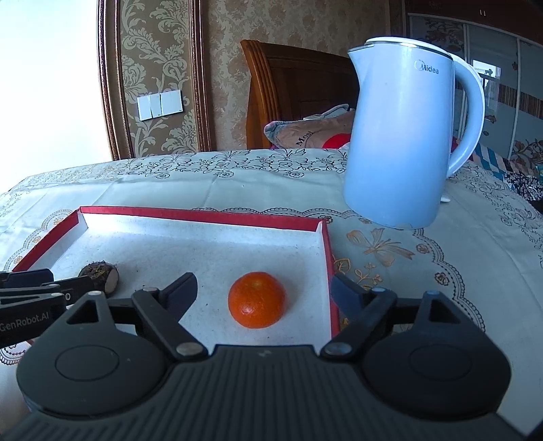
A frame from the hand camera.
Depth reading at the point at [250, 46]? Close to 967 mm.
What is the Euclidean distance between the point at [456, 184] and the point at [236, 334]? Straight line: 490 mm.
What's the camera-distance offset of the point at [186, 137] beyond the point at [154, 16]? The point at [186, 137] is farther by 312 mm.
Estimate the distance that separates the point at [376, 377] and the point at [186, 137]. I get 1026 mm.
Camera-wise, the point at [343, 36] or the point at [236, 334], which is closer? I'd say the point at [236, 334].
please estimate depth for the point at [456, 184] Looks like 398 mm.
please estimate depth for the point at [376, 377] Roughly 43 mm from the viewpoint.
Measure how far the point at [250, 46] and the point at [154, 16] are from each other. Straight line: 472 mm.
